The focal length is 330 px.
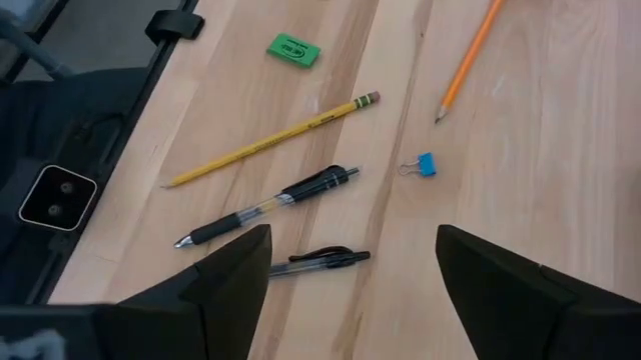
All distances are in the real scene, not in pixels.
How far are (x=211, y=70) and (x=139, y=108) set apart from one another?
7.4 cm

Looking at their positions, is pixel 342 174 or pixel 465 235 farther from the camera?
pixel 342 174

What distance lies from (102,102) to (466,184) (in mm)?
358

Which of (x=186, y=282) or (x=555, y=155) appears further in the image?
(x=555, y=155)

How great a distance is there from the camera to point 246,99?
0.278 m

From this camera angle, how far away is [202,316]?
0.193 feet

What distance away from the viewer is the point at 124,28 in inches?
57.98

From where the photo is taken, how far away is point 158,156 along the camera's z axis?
0.897 feet

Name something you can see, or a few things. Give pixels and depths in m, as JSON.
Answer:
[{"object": "small blue clip", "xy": [424, 164], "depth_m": 0.230}, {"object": "yellow pencil", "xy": [270, 140], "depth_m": 0.255}, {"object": "orange pencil", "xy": [469, 60], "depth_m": 0.251}, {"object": "green eraser", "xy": [295, 49], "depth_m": 0.280}]

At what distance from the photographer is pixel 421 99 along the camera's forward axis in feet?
0.826

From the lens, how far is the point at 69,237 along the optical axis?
25.7 cm

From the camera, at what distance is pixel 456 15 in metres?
0.272

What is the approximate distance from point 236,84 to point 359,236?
171mm

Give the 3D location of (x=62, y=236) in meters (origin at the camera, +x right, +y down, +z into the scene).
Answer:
(-0.209, 0.044, 0.257)

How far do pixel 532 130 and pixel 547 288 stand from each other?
20.7 cm

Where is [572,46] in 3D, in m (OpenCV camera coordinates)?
(0.193, -0.104, 0.246)

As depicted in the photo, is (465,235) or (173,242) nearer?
(465,235)

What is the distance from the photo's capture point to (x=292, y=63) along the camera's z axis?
0.283m
